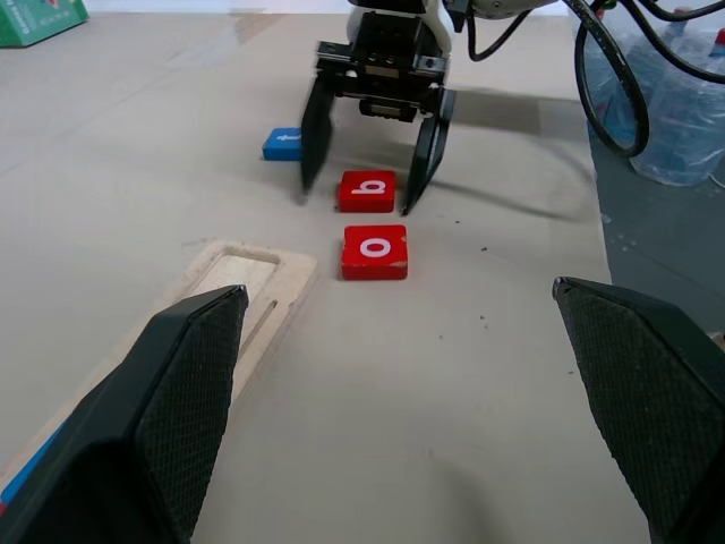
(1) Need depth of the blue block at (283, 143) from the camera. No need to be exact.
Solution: Maybe 29cm.
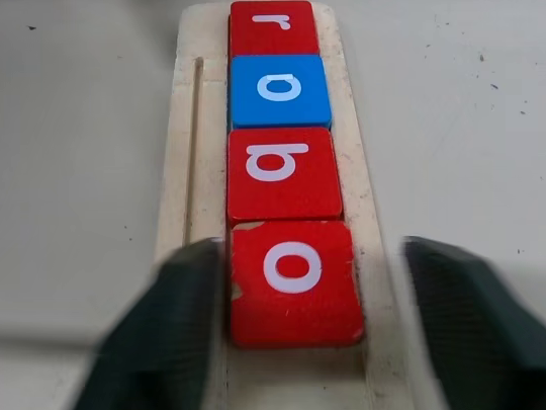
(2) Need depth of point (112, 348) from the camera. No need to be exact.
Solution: Maybe 7cm.
